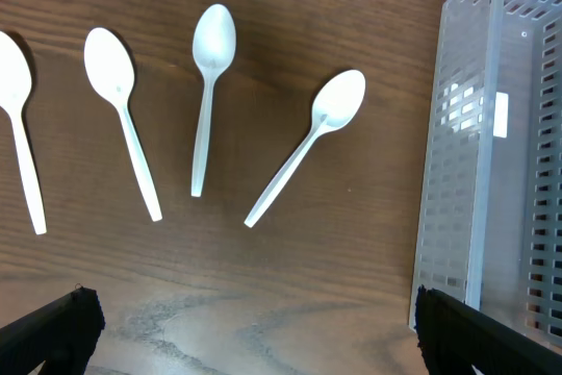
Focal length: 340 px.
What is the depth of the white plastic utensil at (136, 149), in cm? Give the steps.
Physical span: about 17.1 cm
Endpoints: (96, 28), (159, 219)
Span in pixels = sqrt((159 - 96)^2 + (219 - 28)^2) = 201 px
Depth = focal length * physical span / span in pixels = 340 * 17.1 / 201 = 28.9 cm
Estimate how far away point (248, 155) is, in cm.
30.0
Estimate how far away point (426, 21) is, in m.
0.334
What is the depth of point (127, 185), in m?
0.286
